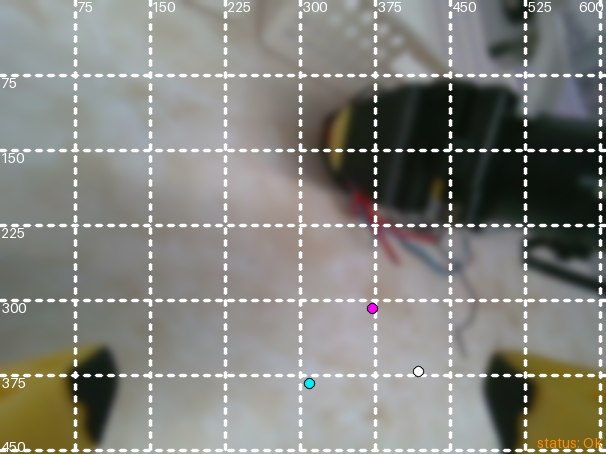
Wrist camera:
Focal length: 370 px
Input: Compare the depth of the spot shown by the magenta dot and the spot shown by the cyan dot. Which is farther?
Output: spot shown by the magenta dot
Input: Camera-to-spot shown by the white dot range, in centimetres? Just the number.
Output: 27.4
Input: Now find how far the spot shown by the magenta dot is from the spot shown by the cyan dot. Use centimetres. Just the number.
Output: 7.6
